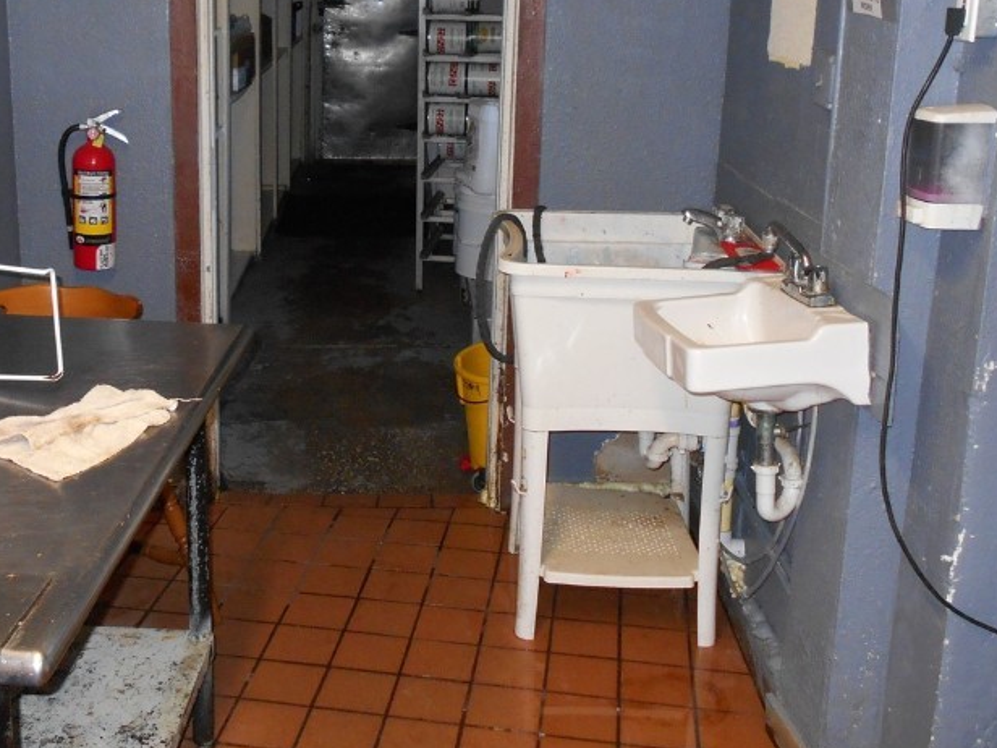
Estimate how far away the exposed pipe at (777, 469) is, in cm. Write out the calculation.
Edge pixels: (769, 421), (778, 522)
True size ≈ 18.9 cm
Size in pixels = √((778 - 769)² + (522 - 421)²) = 101 px
Focal length ≈ 1240 px
Distance = focal length × true size / size in pixels = 1240 × 18.9 / 101 = 232.0 cm
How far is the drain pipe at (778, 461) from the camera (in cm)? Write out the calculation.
Edge pixels: (769, 412), (778, 522)
True size ≈ 20.6 cm
Size in pixels = √((778 - 769)² + (522 - 412)²) = 110 px
Distance = focal length × true size / size in pixels = 1240 × 20.6 / 110 = 232.2 cm
